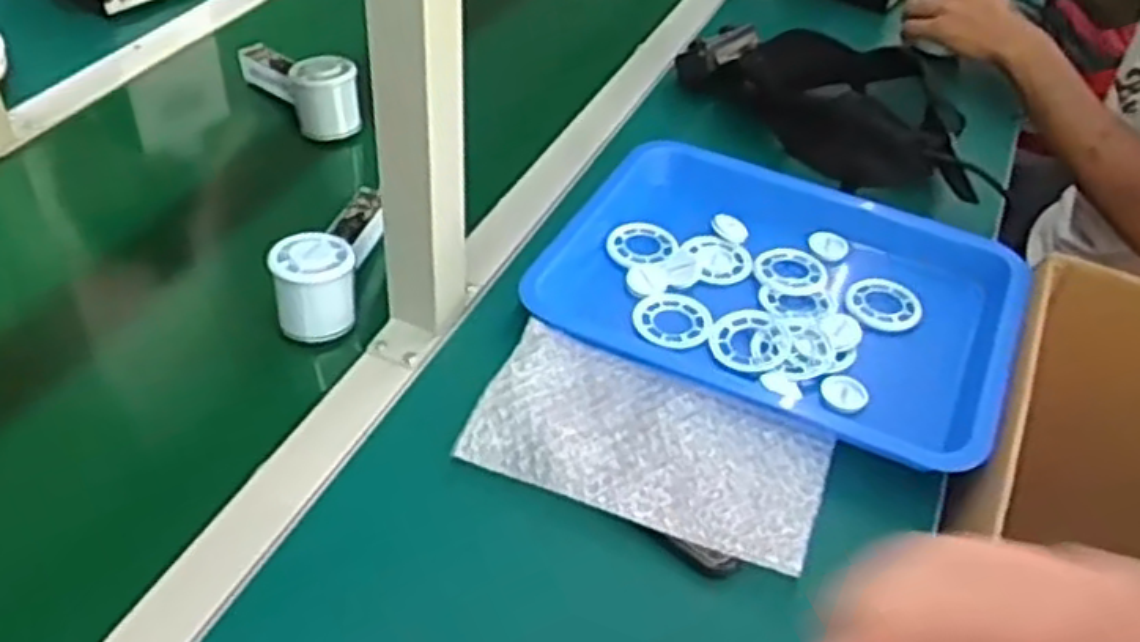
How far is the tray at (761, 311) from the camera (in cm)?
75.1
